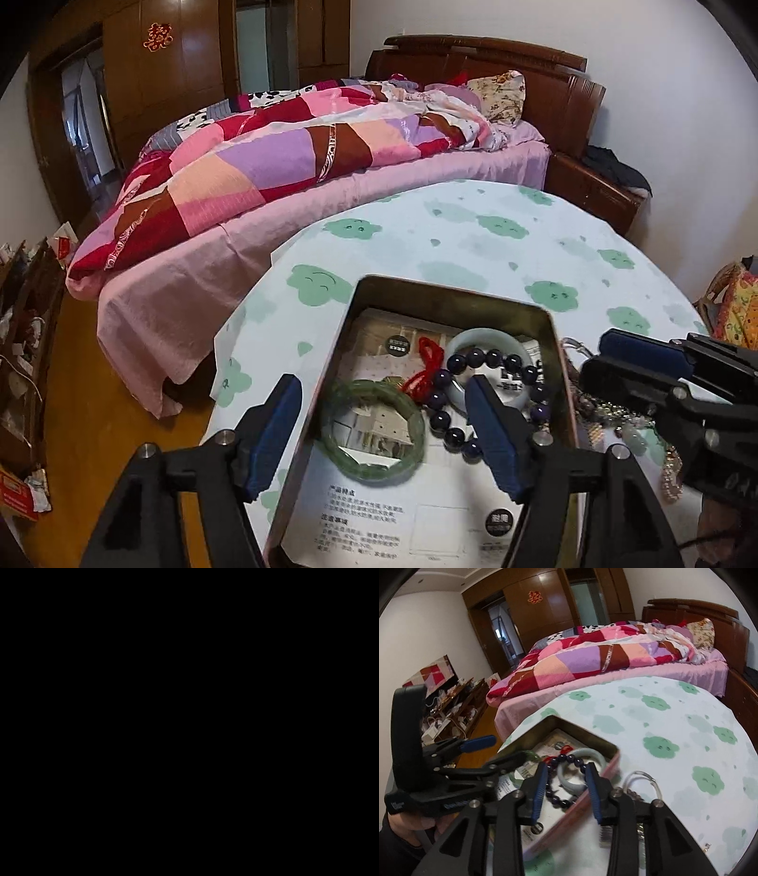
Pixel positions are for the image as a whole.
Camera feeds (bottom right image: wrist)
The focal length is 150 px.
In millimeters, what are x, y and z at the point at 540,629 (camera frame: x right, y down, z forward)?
(-500, -2157, 2556)

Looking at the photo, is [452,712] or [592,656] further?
[452,712]

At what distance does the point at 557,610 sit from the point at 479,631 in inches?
72.06

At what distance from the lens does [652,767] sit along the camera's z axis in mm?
184

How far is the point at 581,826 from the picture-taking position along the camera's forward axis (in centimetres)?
15.5

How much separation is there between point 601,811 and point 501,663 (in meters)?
4.05

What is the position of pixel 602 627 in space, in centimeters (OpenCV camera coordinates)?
(54.5, -144.0, 161.1)

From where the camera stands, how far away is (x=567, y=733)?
27.0 cm

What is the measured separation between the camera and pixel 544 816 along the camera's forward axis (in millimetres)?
173

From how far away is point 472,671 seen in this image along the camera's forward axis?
224.7cm

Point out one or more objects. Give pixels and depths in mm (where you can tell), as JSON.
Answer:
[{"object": "pale bangle", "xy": [581, 753]}, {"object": "clear bangle", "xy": [642, 781]}, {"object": "cloud-print tablecloth", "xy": [675, 734], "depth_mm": 205}, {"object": "bead bracelet", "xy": [559, 781]}]

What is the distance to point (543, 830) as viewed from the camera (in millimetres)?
157

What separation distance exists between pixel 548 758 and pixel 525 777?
5.1cm

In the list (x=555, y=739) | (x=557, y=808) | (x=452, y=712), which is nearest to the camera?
(x=557, y=808)

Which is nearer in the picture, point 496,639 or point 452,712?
point 452,712

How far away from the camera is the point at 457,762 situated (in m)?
1.26

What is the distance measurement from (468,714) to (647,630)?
2.36 m

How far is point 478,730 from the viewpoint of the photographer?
160.9 cm
